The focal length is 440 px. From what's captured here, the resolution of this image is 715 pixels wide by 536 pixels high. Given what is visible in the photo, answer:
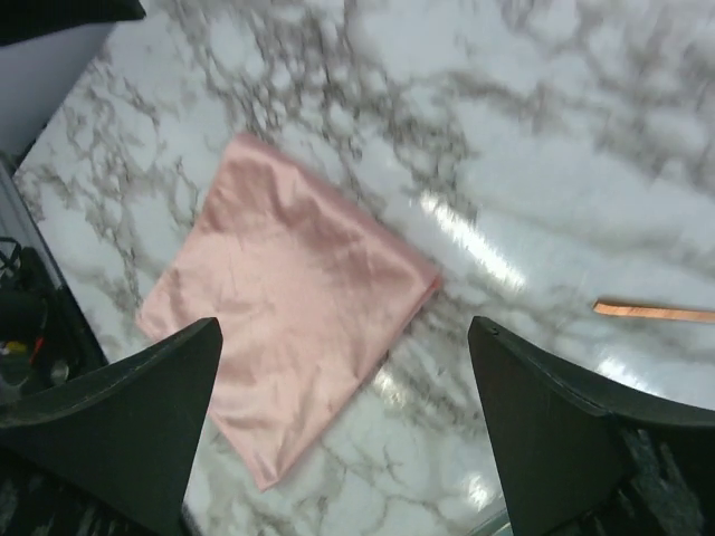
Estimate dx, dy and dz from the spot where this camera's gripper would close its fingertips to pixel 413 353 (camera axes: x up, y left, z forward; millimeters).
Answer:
(-47, -49, 201)

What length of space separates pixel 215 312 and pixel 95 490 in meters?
0.356

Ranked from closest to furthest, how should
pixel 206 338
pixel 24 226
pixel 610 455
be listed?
1. pixel 610 455
2. pixel 206 338
3. pixel 24 226

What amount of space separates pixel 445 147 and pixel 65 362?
0.487 meters

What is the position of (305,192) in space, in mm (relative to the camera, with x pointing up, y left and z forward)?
(72, 51, 408)

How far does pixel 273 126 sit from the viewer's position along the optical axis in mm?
444

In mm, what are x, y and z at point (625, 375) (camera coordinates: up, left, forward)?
(-70, -176, 289)

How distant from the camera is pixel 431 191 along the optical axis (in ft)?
1.195

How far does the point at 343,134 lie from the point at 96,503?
1.216 ft

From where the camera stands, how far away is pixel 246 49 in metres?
0.476

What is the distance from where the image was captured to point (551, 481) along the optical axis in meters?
0.087

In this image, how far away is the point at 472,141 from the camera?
35.7cm

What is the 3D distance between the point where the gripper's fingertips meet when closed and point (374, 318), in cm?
21.4

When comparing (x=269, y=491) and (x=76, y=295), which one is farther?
(x=76, y=295)

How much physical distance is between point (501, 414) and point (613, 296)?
0.228 m

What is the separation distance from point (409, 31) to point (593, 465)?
1.346 feet

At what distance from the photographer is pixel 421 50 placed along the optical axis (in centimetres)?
38.8

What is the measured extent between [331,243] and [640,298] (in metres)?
0.240

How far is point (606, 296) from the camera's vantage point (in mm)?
301

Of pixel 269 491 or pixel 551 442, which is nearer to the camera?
pixel 551 442

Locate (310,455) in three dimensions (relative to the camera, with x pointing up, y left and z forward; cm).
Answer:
(-15.8, 4.3, 37.3)

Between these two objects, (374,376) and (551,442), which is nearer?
(551,442)

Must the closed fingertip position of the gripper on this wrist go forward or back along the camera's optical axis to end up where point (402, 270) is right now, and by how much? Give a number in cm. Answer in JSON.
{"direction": "forward", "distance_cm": 20.5}

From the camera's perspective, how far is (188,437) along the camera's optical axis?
12.2cm

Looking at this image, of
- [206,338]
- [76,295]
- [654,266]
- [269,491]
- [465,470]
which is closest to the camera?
[206,338]

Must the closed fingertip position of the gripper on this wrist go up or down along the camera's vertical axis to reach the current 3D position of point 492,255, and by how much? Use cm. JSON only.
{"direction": "up", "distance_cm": 3.1}

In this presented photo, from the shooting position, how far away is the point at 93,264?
52.5 cm
